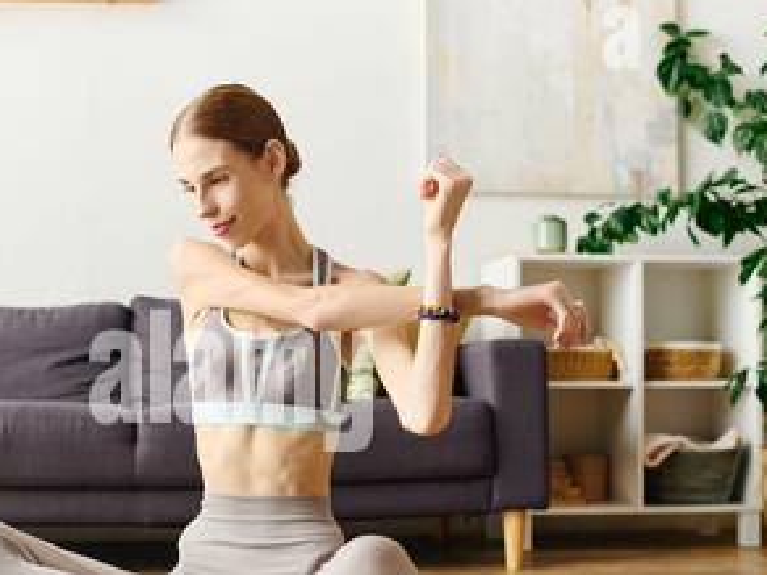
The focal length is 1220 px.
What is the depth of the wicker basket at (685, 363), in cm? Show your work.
Opposite edges: (644, 360), (725, 360)
True span ≈ 25.6 cm
Span in the image = 725 - 644 = 81 px
Depth = focal length * true span / span in the image = 1220 * 25.6 / 81 = 385.6 cm
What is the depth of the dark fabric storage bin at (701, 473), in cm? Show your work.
Opposite edges: (645, 479), (742, 476)
True span ≈ 30.2 cm
Span in the image = sqrt((742 - 645)^2 + (479 - 476)^2) = 97 px
Depth = focal length * true span / span in the image = 1220 * 30.2 / 97 = 379.8 cm
